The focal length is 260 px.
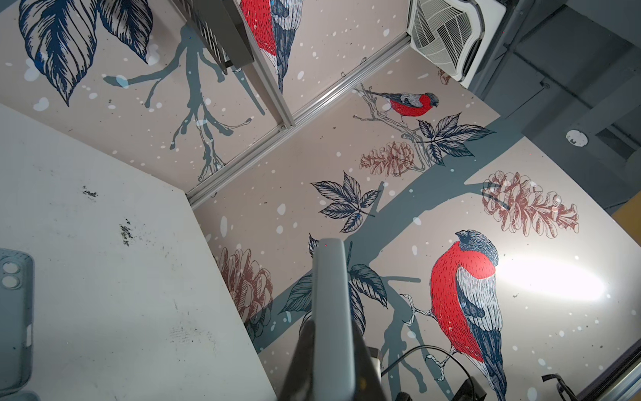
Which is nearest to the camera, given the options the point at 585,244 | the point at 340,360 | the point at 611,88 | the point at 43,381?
the point at 340,360

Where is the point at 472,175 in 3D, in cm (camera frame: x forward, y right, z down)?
(72.7, 43.8, -7.0)

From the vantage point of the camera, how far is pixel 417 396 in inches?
25.33

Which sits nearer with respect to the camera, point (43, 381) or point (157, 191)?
point (43, 381)

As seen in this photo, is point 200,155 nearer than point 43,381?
No

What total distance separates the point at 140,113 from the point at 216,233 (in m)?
0.399

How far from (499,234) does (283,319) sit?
0.630 m

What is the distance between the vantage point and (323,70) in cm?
82.1

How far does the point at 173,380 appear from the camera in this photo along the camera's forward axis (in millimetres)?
430

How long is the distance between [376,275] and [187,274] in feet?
1.558

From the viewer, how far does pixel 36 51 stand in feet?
1.402

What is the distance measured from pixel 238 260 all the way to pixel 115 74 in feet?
1.763

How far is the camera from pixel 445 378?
2.100 ft

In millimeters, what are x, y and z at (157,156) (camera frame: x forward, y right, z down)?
(717, -448, -116)

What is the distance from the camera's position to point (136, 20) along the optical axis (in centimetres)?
47.1

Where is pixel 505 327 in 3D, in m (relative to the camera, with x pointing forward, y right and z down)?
(0.639, 0.457, 0.290)

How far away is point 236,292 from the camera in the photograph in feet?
2.648

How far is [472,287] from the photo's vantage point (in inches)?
26.28

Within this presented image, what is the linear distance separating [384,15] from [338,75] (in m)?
0.225

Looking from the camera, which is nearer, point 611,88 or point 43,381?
point 43,381

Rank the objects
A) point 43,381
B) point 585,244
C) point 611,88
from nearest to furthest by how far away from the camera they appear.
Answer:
point 43,381 < point 585,244 < point 611,88

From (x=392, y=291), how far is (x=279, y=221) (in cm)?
38.4

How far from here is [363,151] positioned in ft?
2.711
